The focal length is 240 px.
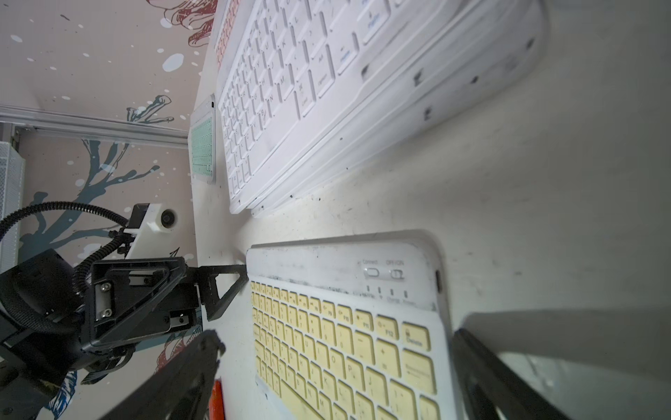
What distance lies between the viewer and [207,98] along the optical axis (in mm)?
449

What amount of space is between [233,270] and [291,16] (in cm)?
25.7

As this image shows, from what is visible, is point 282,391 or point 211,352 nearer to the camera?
point 211,352

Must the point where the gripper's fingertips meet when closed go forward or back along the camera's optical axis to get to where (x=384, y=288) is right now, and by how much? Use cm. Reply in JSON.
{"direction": "forward", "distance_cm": 3.2}

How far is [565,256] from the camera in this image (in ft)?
0.240

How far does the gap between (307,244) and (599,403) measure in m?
0.155

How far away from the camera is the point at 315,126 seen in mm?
122

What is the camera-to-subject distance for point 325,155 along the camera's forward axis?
0.142 meters

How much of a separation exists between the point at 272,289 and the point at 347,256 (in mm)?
120

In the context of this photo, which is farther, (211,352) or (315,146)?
(315,146)

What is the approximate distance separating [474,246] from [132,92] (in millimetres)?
767

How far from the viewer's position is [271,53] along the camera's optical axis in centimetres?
15.8

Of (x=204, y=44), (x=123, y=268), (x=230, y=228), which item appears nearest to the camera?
(x=123, y=268)

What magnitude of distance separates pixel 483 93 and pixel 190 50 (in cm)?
61.1

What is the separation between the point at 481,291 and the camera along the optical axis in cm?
9.2

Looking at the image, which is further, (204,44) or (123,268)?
(204,44)

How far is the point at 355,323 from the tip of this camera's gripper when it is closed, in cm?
5.5

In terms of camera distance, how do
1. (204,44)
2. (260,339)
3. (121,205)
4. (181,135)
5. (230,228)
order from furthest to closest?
(181,135)
(121,205)
(204,44)
(230,228)
(260,339)

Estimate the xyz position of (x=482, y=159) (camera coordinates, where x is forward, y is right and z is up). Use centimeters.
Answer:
(8.9, 5.7, 1.7)

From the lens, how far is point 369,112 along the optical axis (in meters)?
0.106

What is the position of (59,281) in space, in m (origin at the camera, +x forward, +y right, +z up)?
(0.232, -0.270, -0.068)

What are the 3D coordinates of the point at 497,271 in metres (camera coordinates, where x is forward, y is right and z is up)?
(0.088, 0.061, -0.022)

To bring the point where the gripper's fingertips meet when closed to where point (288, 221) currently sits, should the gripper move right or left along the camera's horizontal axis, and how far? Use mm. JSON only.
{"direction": "left", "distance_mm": 42}

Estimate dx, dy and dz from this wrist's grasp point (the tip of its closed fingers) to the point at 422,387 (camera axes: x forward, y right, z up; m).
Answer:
(0.014, 0.041, -0.027)

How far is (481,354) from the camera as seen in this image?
81 mm

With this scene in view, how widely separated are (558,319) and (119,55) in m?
0.730

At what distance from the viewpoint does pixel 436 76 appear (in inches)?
3.57
